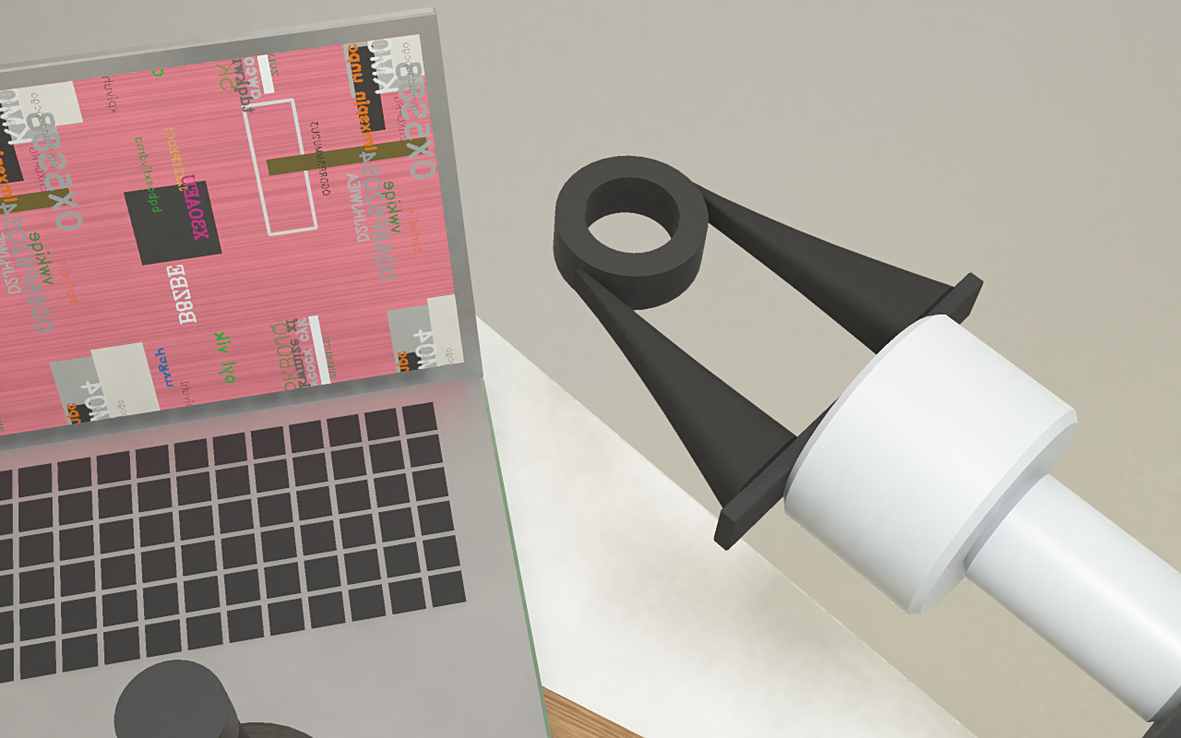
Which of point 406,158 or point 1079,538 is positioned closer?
point 1079,538

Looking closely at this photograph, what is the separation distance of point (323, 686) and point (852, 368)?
1.109 metres

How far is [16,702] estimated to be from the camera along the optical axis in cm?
72.8

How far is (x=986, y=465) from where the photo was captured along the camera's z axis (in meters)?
0.453

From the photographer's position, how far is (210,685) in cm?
43.1

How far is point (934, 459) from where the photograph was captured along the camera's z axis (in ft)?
1.499

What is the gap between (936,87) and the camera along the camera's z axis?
1.971m

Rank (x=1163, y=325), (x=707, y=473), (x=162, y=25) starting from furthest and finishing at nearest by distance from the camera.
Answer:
(x=162, y=25) → (x=1163, y=325) → (x=707, y=473)

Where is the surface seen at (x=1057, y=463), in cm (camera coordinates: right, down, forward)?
(49.4, 10.0, 169.5)

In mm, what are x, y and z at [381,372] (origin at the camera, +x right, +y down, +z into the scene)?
(-106, 2, 811)

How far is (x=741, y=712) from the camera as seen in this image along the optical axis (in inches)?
29.33

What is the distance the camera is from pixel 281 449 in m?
0.798

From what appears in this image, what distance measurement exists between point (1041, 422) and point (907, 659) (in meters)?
1.162

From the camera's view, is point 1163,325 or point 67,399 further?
point 1163,325

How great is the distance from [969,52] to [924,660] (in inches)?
32.18

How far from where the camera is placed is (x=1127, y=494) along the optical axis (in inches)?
66.00

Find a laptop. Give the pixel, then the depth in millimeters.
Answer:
(250,391), 803 millimeters

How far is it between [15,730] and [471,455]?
0.804 feet
